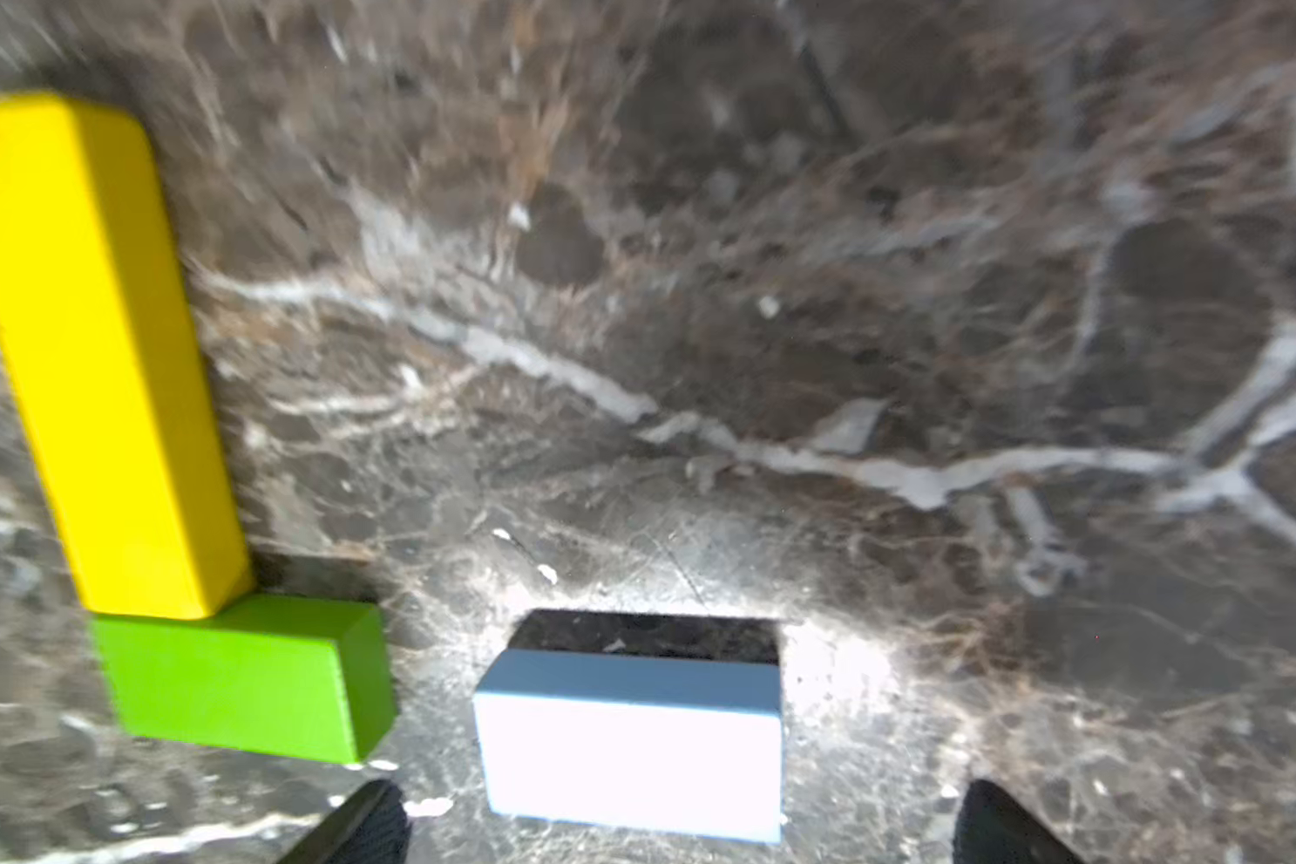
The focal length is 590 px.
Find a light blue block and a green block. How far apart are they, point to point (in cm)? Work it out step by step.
Light blue block: pixel (627, 742), depth ≈ 11.0 cm
Green block: pixel (272, 676), depth ≈ 12.0 cm
Gap in the image plane ≈ 7.4 cm
Depth gap = 12.0 − 11.0 = 1.0 cm
Straight-line distance = √(gap in the image plane² + depth gap²) = √(7.4² + 1.0²) = 7.5 cm
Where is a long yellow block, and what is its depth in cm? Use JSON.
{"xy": [46, 164], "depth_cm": 9.8}
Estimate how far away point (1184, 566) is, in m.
0.099
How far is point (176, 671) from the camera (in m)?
0.124
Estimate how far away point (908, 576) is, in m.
0.108
